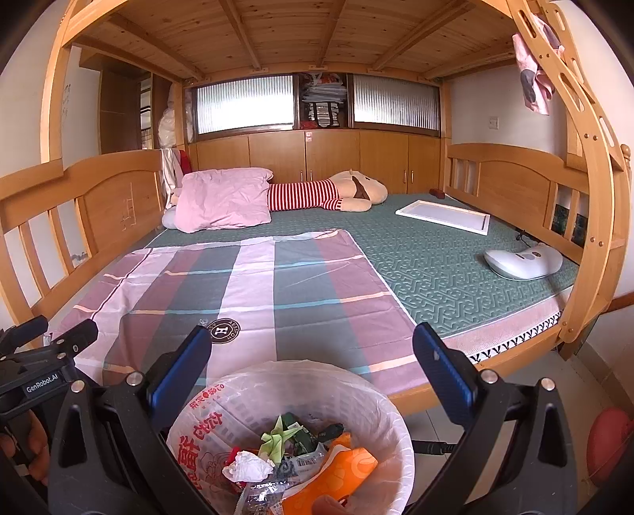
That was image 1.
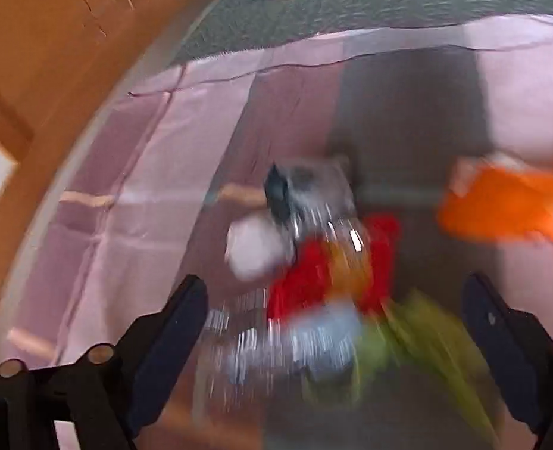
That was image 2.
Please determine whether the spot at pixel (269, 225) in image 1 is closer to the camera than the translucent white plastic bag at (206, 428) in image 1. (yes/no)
no
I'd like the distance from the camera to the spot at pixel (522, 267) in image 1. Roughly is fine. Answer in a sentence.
I'd say 2 feet.
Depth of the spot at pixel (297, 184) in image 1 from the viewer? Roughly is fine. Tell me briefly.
Roughly 4 feet from the viewpoint.
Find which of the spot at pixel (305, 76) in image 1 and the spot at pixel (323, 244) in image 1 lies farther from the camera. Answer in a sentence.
The spot at pixel (305, 76) in image 1 sits farther back.
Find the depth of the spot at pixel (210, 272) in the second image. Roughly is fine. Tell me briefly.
Depth: 1 foot.
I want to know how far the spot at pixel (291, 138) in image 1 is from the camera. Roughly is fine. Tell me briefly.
About 5 feet from the camera.
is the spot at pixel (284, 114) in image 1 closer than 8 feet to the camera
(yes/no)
yes
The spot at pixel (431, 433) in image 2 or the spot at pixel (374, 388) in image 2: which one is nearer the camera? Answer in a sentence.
The spot at pixel (431, 433) in image 2 is closer.
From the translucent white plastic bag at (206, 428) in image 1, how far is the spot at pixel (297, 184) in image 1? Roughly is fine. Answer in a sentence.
I get 4 feet.
